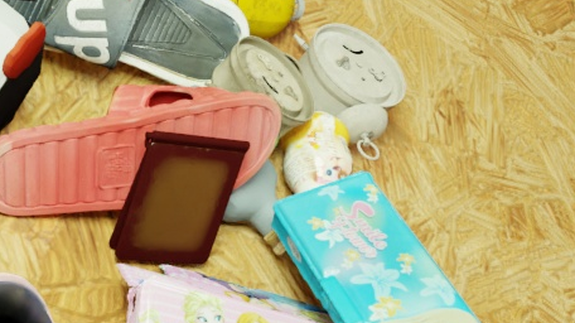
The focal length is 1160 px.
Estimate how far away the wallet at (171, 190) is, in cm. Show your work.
Edges: (201, 136), (157, 264)
Real size ≈ 10.9 cm
Size in the image = √((201 − 157)² + (264 − 136)²) = 135 px
Depth = focal length × real size ÷ size in the image = 1160 × 10.9 ÷ 135 = 93.7 cm
